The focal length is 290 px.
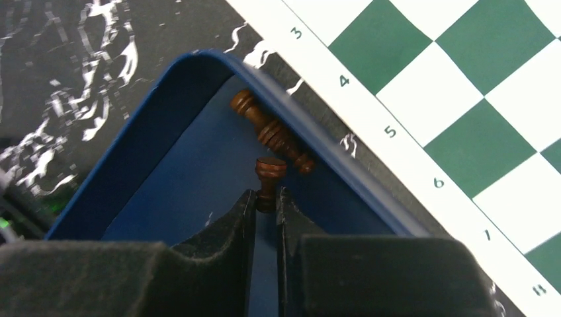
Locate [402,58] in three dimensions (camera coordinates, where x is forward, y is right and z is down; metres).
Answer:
(0.145, 0.062, -0.053)

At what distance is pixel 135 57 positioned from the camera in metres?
0.184

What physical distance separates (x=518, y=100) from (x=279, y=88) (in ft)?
0.381

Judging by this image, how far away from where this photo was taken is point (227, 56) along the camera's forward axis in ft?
0.369

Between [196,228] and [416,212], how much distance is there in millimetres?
135

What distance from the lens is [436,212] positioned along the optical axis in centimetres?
15.3

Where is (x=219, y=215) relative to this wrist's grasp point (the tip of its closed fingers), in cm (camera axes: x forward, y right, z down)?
(3.5, -3.2, 1.7)

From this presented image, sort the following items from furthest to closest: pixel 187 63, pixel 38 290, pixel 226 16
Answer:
pixel 226 16 → pixel 187 63 → pixel 38 290

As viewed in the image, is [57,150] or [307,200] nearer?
[307,200]

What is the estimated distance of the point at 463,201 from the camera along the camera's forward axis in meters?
0.149

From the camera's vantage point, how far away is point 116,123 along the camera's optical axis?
19.5 cm

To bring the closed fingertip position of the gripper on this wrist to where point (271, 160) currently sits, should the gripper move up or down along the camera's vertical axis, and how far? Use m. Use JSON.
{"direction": "up", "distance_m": 0.018}

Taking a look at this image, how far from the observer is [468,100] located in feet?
0.463

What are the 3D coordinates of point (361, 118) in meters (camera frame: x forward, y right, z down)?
(0.154, 0.043, -0.023)

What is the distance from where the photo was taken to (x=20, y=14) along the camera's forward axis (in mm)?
202

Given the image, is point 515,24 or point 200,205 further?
point 200,205

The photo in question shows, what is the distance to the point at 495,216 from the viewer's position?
0.146 metres

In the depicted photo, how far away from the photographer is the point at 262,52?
0.164 metres

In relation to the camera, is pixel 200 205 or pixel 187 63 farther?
pixel 200 205

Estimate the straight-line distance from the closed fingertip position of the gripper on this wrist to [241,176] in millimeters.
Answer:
33

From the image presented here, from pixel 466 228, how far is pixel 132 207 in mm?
208

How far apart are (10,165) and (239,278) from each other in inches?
9.84

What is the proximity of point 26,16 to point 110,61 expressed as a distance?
0.075 metres

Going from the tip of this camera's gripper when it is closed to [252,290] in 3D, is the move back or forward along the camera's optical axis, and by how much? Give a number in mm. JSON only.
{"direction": "forward", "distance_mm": 37}

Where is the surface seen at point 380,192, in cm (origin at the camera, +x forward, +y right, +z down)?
(13.4, 4.6, 1.4)

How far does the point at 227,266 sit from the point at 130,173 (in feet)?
0.412

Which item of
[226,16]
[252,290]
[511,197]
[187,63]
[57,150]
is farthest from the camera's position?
[57,150]
